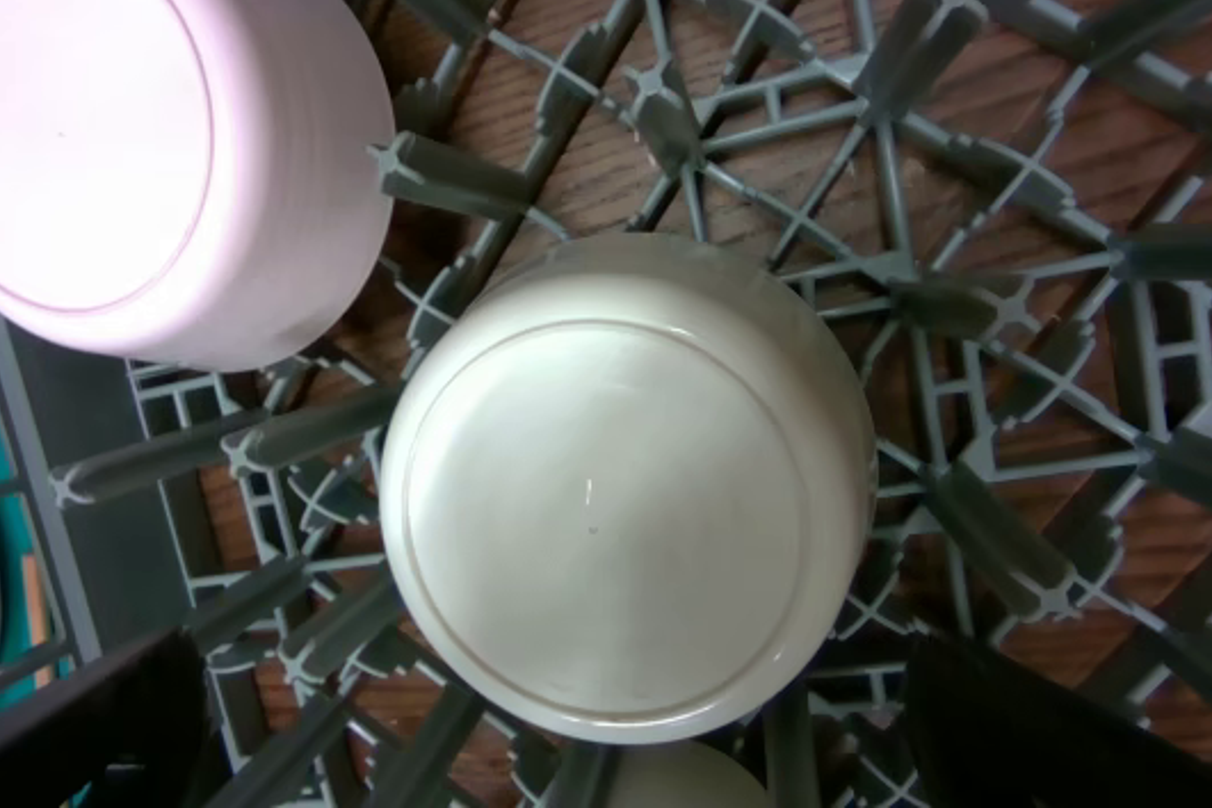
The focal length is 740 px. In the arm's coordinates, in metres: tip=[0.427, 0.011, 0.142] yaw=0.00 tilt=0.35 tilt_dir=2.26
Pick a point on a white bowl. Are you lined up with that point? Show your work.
White bowl: pixel (631, 478)
Where the gripper would land: (613, 535)
Gap right in the picture ≈ 0.004 m
Gap up in the picture ≈ 0.012 m
Picture right, in the arm's axes = (cos(yaw), sin(yaw)) = (cos(0.00), sin(0.00)) = (1.000, 0.000)
Picture up, in the arm's axes = (-sin(yaw), cos(yaw)) = (0.000, 1.000)
Move = gap right × picture right + gap up × picture up = 0.004 × (1.000, 0.000) + 0.012 × (0.000, 1.000) = (0.004, 0.012) m
Target = tip + move = (0.427, 0.011) + (0.004, 0.012) = (0.431, 0.023) m
Distance to move = √(0.004² + 0.012²) = 0.013 m
Lined up (within 0.02 m)? 0.013 < 0.02, so yes
